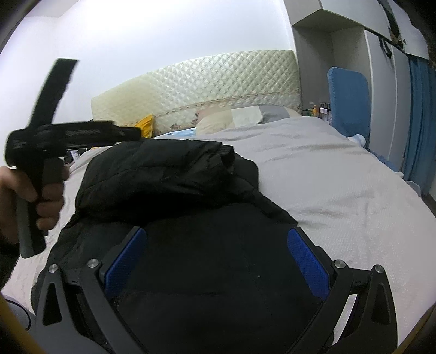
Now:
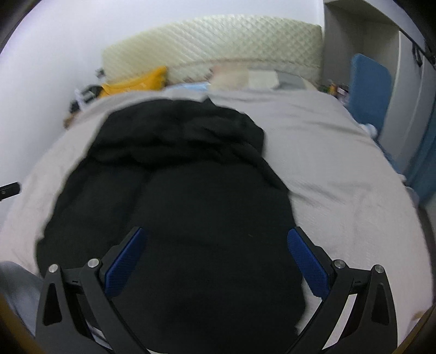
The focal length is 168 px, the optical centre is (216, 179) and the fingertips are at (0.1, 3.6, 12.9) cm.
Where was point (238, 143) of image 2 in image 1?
[230, 179]
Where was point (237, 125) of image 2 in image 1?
[227, 157]
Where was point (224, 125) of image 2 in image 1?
[215, 155]
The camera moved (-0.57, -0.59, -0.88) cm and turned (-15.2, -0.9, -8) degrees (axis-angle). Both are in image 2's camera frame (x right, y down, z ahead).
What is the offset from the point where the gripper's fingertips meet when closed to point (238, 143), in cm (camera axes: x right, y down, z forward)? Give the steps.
Match in image 1: (230, 179)
Lens distortion: small
With the camera's turn undone = (230, 179) rotated by (15.2, 0.9, 8) degrees = (236, 136)
Parallax in y = 136 - 143 = -7 px, too small to triangulate
Estimated depth ≈ 33.1 cm
Right of the camera ≈ 4.5 cm
Down from the camera ≈ -7.4 cm
Offset = (right, down, depth) - fingertips = (4.5, -7.4, 33.1) - (0.1, 3.6, 12.9) = (4.4, -11.0, 20.2) cm
Between the fingers? no
